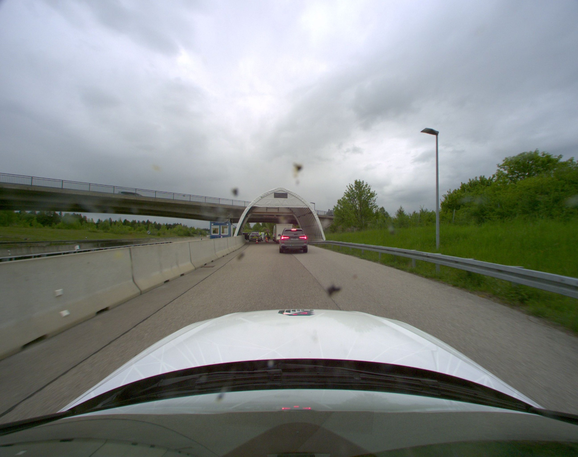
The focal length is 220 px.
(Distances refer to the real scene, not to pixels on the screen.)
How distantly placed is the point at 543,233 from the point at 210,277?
35.8 feet

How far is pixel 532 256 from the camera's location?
6553 mm

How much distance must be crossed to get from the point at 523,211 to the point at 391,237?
7.15 m

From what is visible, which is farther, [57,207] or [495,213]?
[57,207]

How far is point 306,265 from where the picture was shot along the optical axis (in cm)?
949

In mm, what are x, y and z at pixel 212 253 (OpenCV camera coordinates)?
(-4390, 1411, 11746)

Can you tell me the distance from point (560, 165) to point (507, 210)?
8.41 m

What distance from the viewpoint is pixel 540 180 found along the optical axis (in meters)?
15.3

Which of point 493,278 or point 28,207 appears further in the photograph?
point 28,207

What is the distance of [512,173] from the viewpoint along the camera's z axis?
2129 cm

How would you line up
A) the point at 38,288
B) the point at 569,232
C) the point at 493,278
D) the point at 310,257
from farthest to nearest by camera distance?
the point at 310,257, the point at 569,232, the point at 493,278, the point at 38,288

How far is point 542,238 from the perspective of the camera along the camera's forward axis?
21.9 feet

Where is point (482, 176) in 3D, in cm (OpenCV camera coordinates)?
(1910, -502, 2186)

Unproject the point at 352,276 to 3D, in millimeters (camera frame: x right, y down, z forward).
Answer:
(1929, 1565, 6998)

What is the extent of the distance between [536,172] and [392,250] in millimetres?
18909

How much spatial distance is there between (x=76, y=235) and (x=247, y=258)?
8321 centimetres

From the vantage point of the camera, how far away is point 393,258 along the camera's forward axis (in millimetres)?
9829

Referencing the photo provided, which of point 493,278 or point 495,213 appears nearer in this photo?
point 493,278

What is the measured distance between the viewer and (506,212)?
13333 millimetres

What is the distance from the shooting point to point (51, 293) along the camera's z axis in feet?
11.2

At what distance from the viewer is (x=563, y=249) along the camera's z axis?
604 centimetres

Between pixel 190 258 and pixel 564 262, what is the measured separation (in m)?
11.6

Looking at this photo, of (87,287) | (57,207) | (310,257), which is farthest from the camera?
(57,207)
